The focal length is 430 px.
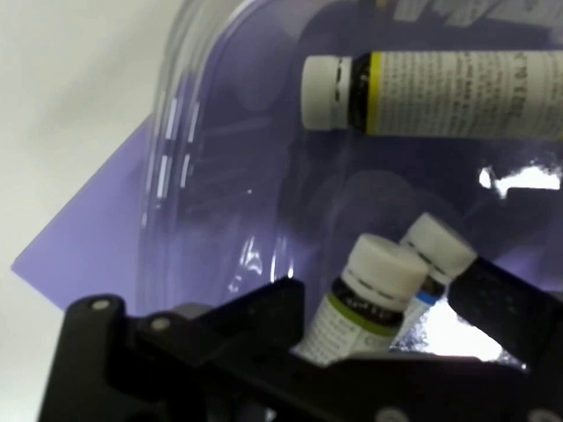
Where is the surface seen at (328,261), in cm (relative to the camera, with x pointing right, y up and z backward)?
(1.9, -2.0, -17.2)

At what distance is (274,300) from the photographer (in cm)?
12.9

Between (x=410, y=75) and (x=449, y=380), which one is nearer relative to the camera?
(x=449, y=380)

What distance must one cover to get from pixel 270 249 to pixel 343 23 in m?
0.09

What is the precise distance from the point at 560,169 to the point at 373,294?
0.09 metres

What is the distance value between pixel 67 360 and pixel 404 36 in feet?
0.46

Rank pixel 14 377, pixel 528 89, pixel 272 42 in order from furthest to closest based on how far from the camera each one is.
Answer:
pixel 14 377 → pixel 272 42 → pixel 528 89

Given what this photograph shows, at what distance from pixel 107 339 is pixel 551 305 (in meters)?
0.11

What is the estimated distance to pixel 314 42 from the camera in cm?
15.3

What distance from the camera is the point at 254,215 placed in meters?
0.17

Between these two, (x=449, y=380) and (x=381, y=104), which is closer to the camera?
(x=449, y=380)

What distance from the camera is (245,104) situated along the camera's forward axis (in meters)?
0.16

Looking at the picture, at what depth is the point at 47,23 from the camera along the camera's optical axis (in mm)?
145

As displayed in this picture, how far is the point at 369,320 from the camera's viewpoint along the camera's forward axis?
0.13 m

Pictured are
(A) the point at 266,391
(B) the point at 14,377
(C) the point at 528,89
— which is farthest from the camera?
(B) the point at 14,377

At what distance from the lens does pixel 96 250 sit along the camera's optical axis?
169 mm

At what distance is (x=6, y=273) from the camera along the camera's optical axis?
0.17m

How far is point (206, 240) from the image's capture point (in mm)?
175

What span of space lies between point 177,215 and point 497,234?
12.6cm

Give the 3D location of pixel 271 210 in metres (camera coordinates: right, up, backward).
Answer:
(-0.004, 0.000, -0.172)

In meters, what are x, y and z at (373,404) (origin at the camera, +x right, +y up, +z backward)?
(0.016, -0.033, -0.073)

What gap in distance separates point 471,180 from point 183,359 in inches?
5.05

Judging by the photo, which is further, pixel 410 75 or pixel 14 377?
pixel 14 377
